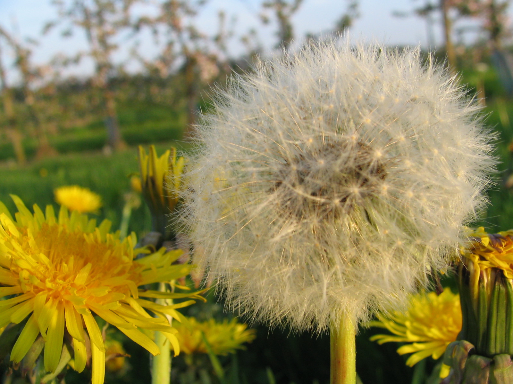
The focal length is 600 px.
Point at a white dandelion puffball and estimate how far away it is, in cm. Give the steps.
Position in the image: (335, 181)
Endpoints: (206, 266), (466, 97)
Apparent size = sqrt((466 - 206)^2 + (266 - 97)^2) = 310 px
True size ≈ 4.9 cm
Distance = focal length * true size / apparent size = 600 * 4.9 / 310 = 9.5 cm
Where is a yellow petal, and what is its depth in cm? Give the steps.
Position in the image: (54, 339)
Endpoints: (50, 371), (59, 302)
Apparent size = sqrt((59 - 50)^2 + (371 - 302)^2) = 70 px
True size ≈ 1.0 cm
Distance = focal length * true size / apparent size = 600 * 1.0 / 70 = 8.6 cm
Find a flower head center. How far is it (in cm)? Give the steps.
Position in the image: (328, 179)
Endpoints: (269, 191), (383, 162)
Apparent size = sqrt((383 - 269)^2 + (191 - 162)^2) = 118 px
True size ≈ 1.8 cm
Distance = focal length * true size / apparent size = 600 * 1.8 / 118 = 9.2 cm
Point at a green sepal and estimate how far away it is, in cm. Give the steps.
Position in the image: (492, 322)
Endpoints: (489, 355), (496, 281)
Apparent size = sqrt((496 - 489)^2 + (355 - 281)^2) = 74 px
True size ≈ 1.2 cm
Distance = focal length * true size / apparent size = 600 * 1.2 / 74 = 9.7 cm
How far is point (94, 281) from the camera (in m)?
0.100
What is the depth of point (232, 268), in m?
0.097
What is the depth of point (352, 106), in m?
0.098
